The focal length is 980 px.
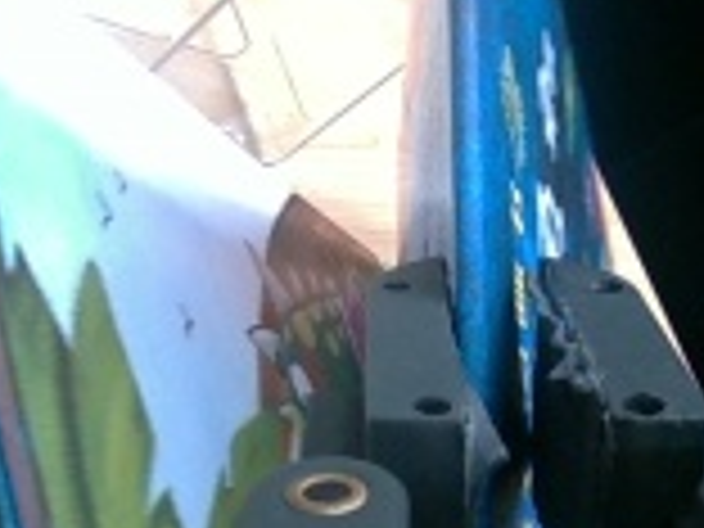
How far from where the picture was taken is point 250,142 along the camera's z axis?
0.35m

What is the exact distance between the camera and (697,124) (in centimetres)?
86.8

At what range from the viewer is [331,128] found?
401mm

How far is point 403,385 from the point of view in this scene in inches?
3.41

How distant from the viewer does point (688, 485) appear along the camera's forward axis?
7.9cm

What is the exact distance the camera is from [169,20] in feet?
1.15

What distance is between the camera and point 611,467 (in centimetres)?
7.9

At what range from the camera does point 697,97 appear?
34.06 inches

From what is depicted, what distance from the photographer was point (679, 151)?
864 mm

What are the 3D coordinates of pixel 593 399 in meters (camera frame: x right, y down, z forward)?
(0.021, 0.012, 0.084)
